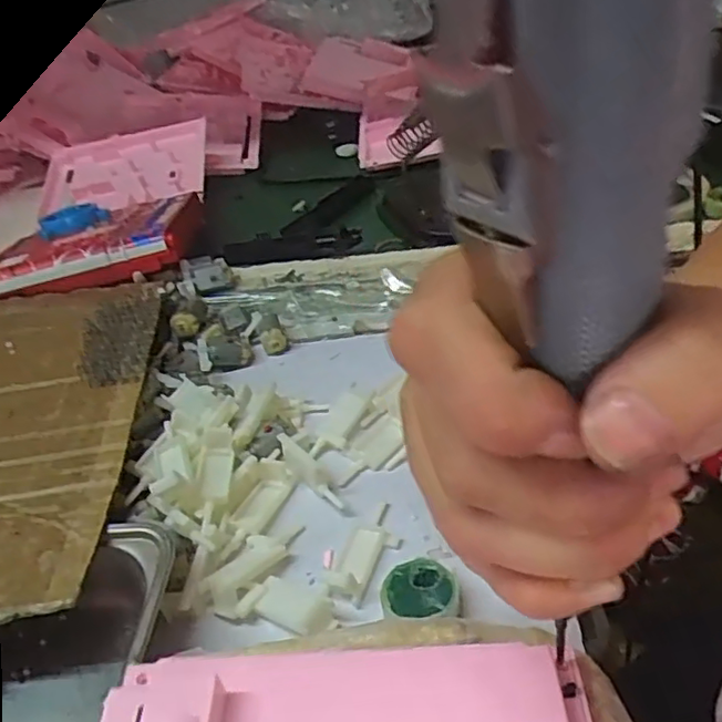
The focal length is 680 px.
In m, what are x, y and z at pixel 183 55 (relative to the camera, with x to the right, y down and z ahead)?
(-0.217, -0.373, 0.832)

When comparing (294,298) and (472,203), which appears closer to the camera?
(472,203)

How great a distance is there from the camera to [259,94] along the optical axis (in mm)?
758

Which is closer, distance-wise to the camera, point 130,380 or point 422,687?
point 422,687

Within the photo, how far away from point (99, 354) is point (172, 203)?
0.19 metres

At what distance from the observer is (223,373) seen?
17.73 inches

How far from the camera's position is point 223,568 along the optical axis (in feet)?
1.06

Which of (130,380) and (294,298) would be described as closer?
(130,380)

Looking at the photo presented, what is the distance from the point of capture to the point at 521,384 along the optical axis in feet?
0.42

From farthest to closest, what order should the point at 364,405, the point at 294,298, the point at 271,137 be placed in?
the point at 271,137, the point at 294,298, the point at 364,405

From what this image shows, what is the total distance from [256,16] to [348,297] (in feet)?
1.90

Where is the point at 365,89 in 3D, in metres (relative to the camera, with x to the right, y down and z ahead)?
(0.006, -0.306, 0.766)

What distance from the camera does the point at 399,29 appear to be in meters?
0.95

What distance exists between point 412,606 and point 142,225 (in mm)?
344

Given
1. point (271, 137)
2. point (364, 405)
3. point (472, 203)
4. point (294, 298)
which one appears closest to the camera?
point (472, 203)

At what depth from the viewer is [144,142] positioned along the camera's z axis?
66.6 centimetres

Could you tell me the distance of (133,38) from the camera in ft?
2.92

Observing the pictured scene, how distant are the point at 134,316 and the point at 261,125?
0.42 m

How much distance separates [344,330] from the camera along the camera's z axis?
0.47 meters

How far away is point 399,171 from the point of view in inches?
25.56

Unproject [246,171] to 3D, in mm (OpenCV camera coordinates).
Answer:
(-116, -193, 690)

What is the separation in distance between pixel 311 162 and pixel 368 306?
0.29 metres

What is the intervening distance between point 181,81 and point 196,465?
0.60 meters
